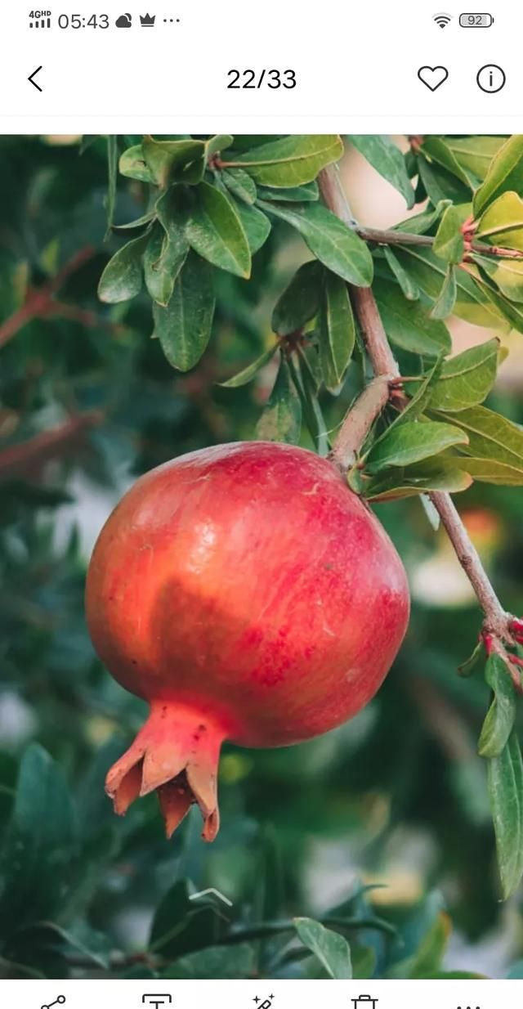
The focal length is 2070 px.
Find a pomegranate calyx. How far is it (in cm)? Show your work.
Location: (172, 766)
Opposite edges: (167, 836), (177, 704)
Size in the image = sqrt((177 - 167)^2 + (836 - 704)^2) = 132 px
True size: about 3.4 cm
Depth = focal length * true size / size in the image = 2070 * 3.4 / 132 = 53.3 cm
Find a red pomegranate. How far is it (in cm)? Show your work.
Location: (238, 612)
Opposite edges: (123, 811), (314, 454)
Size in the image = sqrt((314 - 123)^2 + (811 - 454)^2) = 405 px
True size: about 10.3 cm
Depth = focal length * true size / size in the image = 2070 * 10.3 / 405 = 52.6 cm
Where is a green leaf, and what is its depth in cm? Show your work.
Location: (186, 315)
Opposite edges: (176, 367), (198, 257)
Size in the image = sqrt((198 - 176)^2 + (367 - 257)^2) = 112 px
True size: about 3.2 cm
Depth = focal length * true size / size in the image = 2070 * 3.2 / 112 = 59.1 cm
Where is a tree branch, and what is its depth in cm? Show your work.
Location: (440, 497)
Opposite edges: (319, 179), (508, 659)
Size in the image = sqrt((508 - 319)^2 + (659 - 179)^2) = 516 px
True size: about 14.1 cm
Depth = focal length * true size / size in the image = 2070 * 14.1 / 516 = 56.6 cm
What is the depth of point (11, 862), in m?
0.720
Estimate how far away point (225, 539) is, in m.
0.516
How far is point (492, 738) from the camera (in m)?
0.547
